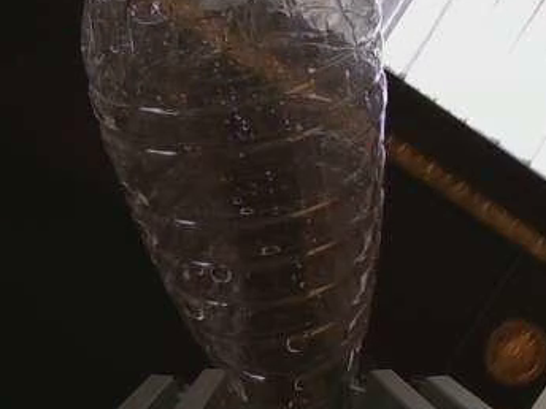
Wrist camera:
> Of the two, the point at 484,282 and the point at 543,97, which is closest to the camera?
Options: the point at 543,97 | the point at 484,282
the point at 484,282
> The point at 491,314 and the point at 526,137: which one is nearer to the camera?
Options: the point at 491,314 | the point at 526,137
the point at 491,314
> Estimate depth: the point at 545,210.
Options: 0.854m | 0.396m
0.396m
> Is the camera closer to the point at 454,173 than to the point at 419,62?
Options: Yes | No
Yes
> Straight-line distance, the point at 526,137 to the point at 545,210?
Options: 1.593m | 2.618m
2.618m
